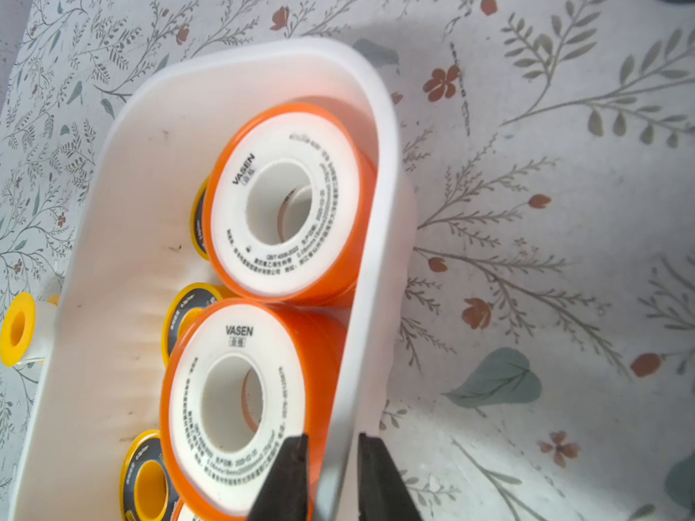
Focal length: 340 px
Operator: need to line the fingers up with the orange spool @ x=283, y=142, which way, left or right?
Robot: left
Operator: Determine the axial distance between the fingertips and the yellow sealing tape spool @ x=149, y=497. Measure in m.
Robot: 0.047m
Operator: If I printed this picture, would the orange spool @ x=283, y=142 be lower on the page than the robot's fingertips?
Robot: no
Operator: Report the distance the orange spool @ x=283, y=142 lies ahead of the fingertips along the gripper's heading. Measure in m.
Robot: 0.074m
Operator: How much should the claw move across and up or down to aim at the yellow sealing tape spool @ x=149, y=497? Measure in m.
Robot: left 0.099m, down 0.098m
